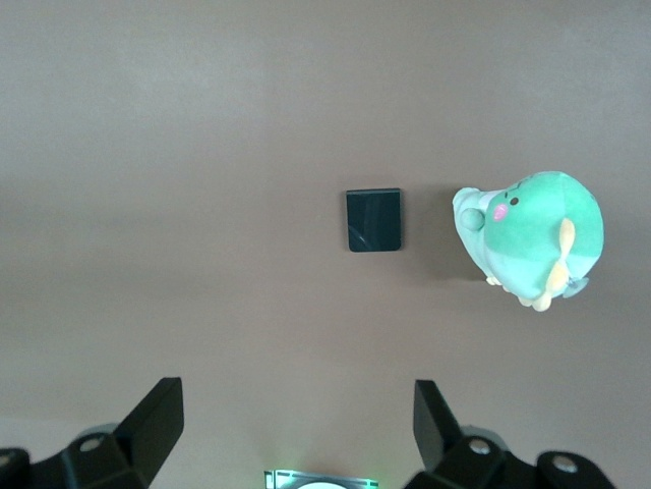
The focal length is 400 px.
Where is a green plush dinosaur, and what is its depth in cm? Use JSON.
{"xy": [532, 233], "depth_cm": 34.9}
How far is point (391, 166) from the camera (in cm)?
51.7
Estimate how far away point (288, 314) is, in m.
0.59
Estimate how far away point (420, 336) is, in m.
0.58
